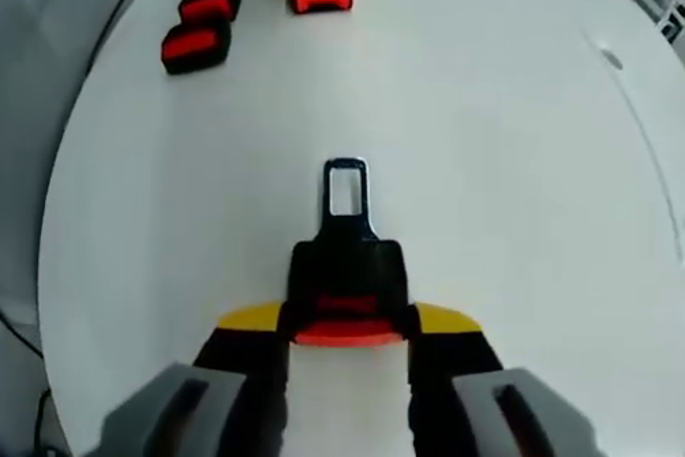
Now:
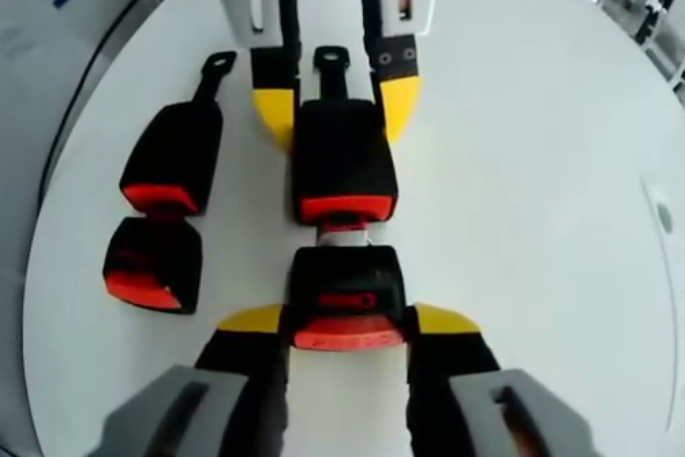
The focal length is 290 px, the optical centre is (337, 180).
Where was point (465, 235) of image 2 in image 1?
[414, 18]
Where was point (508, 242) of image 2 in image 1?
[448, 24]
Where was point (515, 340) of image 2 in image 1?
[468, 74]
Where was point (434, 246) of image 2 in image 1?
[391, 21]
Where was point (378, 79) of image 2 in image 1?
out of view
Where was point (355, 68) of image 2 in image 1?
out of view
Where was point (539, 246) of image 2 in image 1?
[476, 30]
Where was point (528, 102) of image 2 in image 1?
out of view
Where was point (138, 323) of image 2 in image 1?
[178, 91]
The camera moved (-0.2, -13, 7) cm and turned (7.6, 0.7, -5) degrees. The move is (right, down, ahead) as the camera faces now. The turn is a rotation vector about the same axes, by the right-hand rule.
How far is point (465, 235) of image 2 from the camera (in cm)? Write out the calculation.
Match in image 1: (414, 18)
Lens distortion: too large to triangulate
Depth by eye ≈ 15.2 cm
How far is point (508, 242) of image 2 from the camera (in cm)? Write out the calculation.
Match in image 1: (448, 24)
Lens distortion: too large to triangulate
Depth by eye ≈ 14.9 cm
